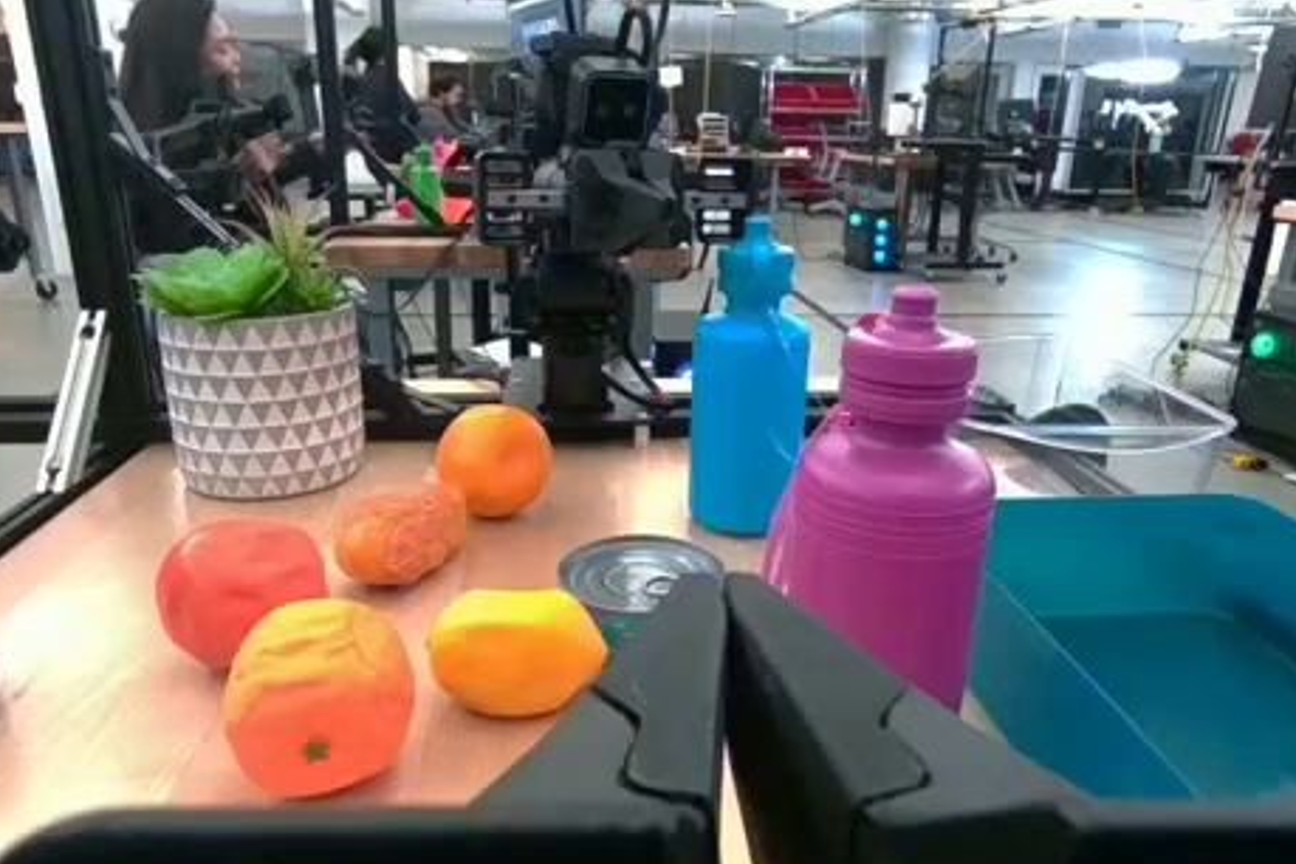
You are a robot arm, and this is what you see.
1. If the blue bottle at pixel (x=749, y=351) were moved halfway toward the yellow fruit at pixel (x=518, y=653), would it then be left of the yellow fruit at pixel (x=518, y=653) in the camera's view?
no
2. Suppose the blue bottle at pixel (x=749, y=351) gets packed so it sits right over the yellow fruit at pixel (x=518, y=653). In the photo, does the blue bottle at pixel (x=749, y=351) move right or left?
left
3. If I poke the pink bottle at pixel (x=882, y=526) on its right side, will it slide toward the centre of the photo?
yes
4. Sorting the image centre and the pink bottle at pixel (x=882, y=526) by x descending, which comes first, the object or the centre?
the object
